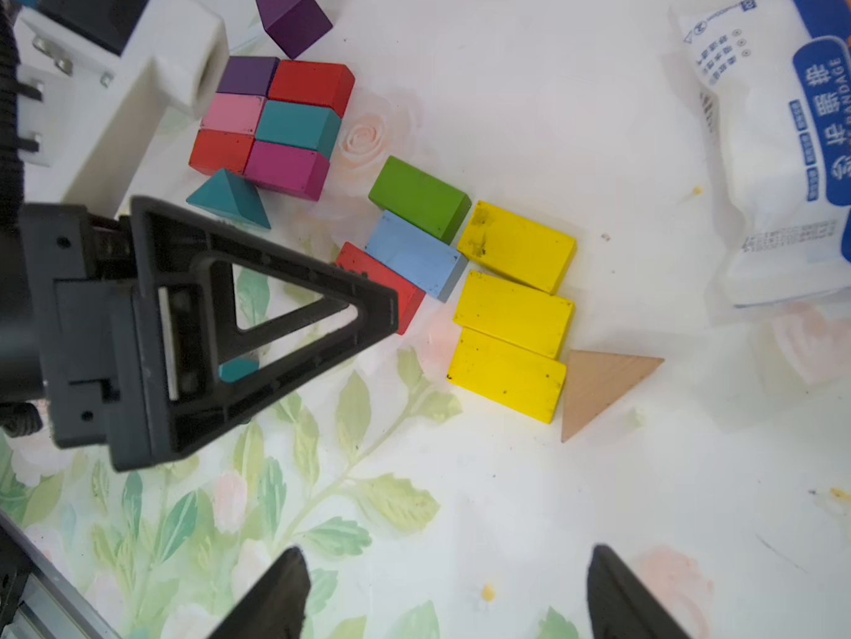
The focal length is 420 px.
<question>Must the jaws be moved left so they line up with the teal triangle at (228, 198)?</question>
<answer>yes</answer>
<question>Must the jaws be moved left so they line up with the tan triangle at (604, 388)?</question>
<answer>no</answer>
<question>Must the jaws be moved left so they line up with the purple triangle at (290, 21)?</question>
<answer>yes</answer>
<question>Must the jaws be moved left so they line up with the green block at (417, 198)?</question>
<answer>yes</answer>
<question>Must the jaws be moved left so they line up with the packet?</question>
<answer>no</answer>
<question>Must the jaws be moved left so they line up with the blue block at (414, 251)?</question>
<answer>yes</answer>
